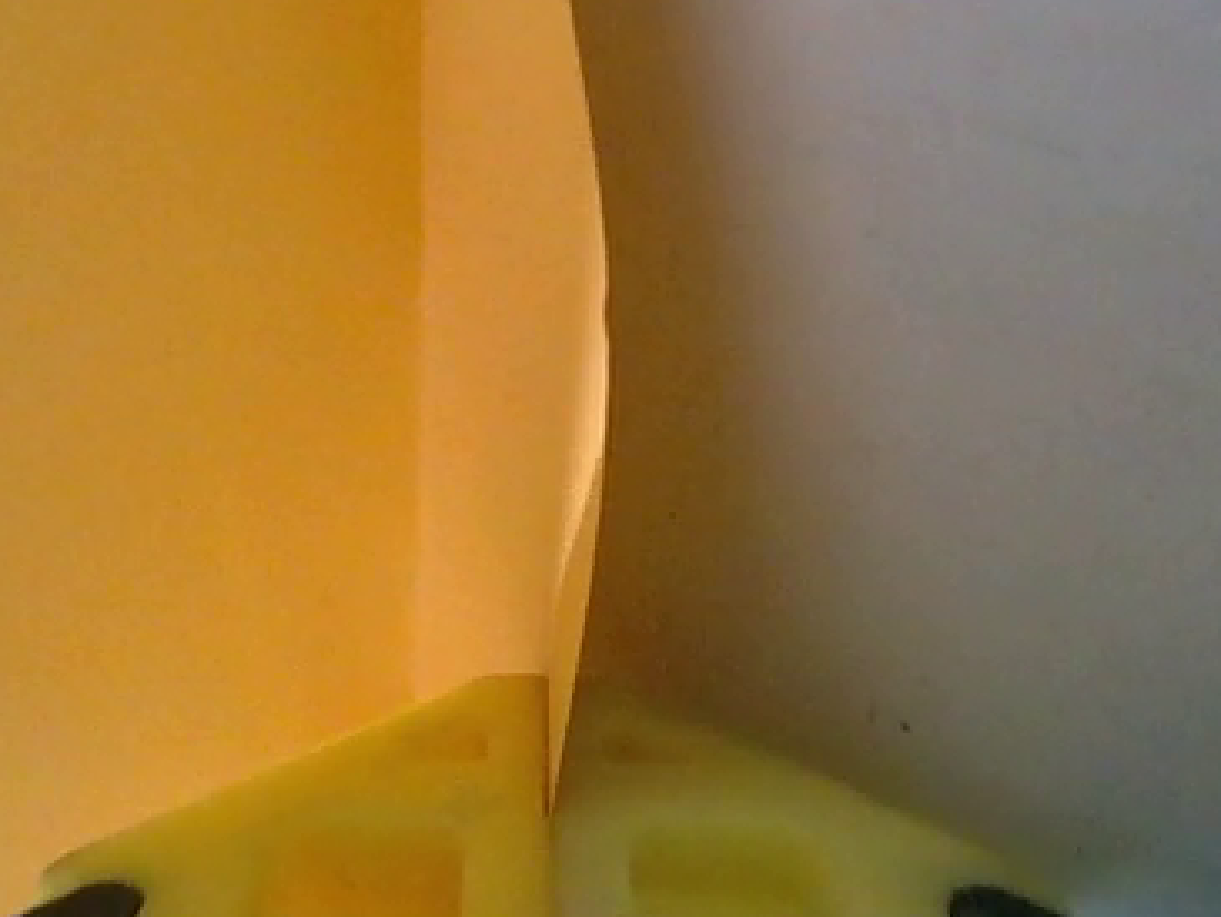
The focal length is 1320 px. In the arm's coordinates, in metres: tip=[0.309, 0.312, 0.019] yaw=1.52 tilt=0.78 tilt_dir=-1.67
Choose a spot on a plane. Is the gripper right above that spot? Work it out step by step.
Plane: at (35, 202)
Going straight down, the gripper lands at: (606, 698)
Offset right in the image ≈ -0.039 m
Offset up in the image ≈ 0.034 m
Image right, in the arm's axes = (cos(yaw), sin(yaw)) = (cos(1.52), sin(1.52)) = (0.051, 0.999)
Image up, in the arm's axes = (-sin(yaw), cos(yaw)) = (-0.999, 0.051)
Move = offset right * image right + offset up * image up = -0.039 * (0.051, 0.999) + 0.034 * (-0.999, 0.051) = (-0.036, -0.037) m
Goal = tip + move = (0.309, 0.312) + (-0.036, -0.037) = (0.273, 0.275) m
Length of the move = sqrt((-0.036)^2 + (-0.037)^2) = 0.052 m
Lined up (within 0.02 m)? 0.052 >= 0.02, so no
